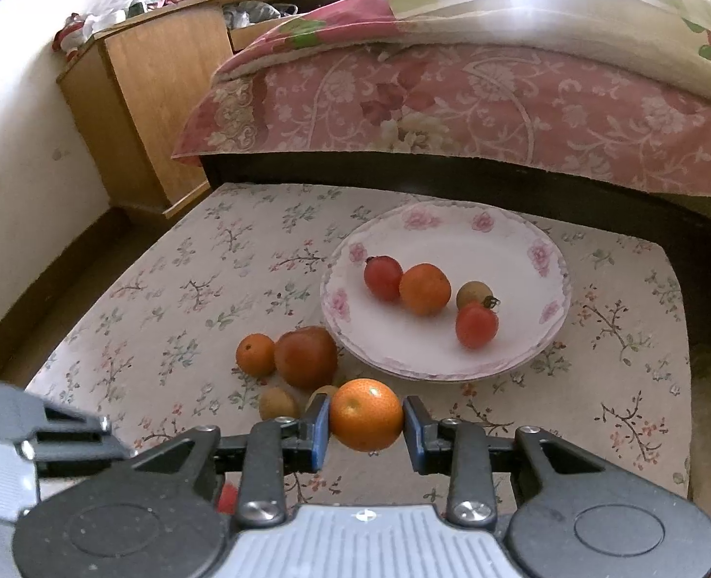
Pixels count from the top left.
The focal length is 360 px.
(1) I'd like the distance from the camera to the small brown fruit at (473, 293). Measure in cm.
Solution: 24.1 cm
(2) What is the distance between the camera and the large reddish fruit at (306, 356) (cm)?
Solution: 22.4 cm
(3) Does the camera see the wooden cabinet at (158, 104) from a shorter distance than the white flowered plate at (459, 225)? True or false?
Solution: False
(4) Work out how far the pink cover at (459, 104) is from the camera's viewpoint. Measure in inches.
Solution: 12.0 in
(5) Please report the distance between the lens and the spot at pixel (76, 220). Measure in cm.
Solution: 95.2 cm
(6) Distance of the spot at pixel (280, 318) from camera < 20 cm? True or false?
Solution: False
